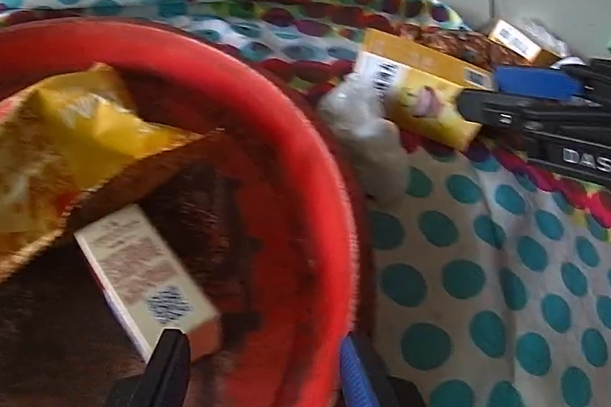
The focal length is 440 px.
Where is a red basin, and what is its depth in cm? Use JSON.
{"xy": [326, 188], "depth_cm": 19.1}
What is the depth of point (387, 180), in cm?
21.9
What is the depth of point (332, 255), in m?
0.182
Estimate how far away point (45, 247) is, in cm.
15.8
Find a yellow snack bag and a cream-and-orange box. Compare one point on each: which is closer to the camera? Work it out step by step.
Yellow snack bag: pixel (72, 152), depth ≈ 17.8 cm
Cream-and-orange box: pixel (150, 287), depth ≈ 15.2 cm
Depths: 15.2 < 17.8
Answer: cream-and-orange box
